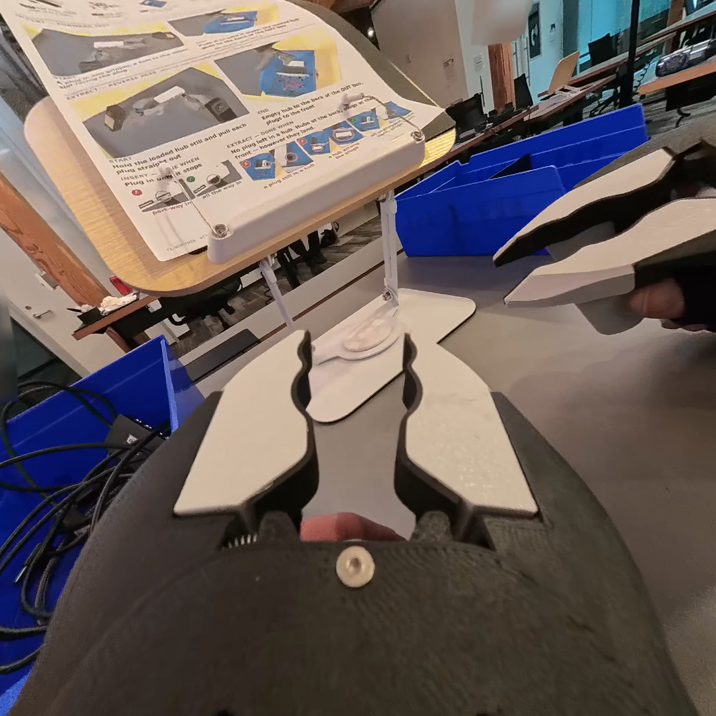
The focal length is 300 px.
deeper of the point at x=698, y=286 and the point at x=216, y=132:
the point at x=216, y=132
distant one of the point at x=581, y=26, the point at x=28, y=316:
the point at x=581, y=26
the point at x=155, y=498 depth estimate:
2.5 inches
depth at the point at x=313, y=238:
158.1 inches
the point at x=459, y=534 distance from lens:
2.6 inches
